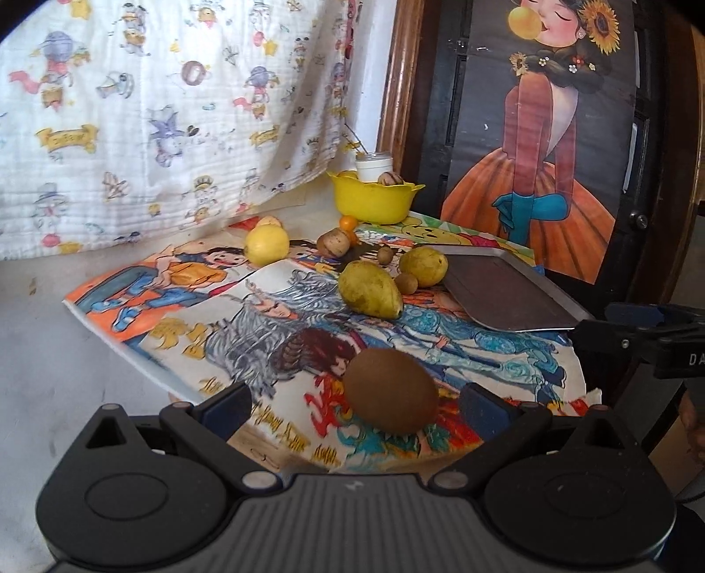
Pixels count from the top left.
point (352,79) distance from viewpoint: 69cm
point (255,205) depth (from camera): 51cm
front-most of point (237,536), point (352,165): point (237,536)
